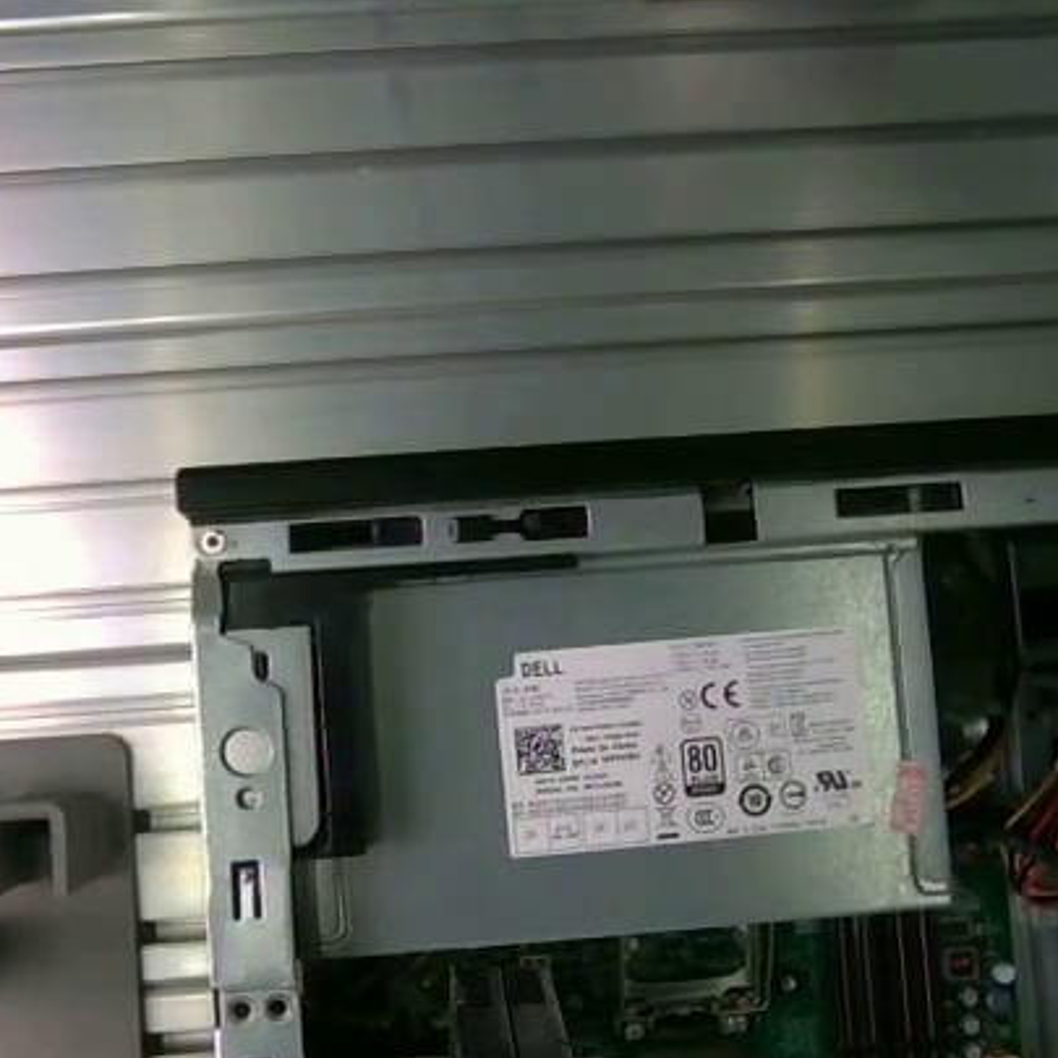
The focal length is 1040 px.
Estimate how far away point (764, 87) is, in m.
0.390
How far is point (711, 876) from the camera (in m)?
0.216
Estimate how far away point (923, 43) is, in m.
0.393
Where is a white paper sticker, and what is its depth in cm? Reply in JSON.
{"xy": [688, 740], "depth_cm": 21.7}
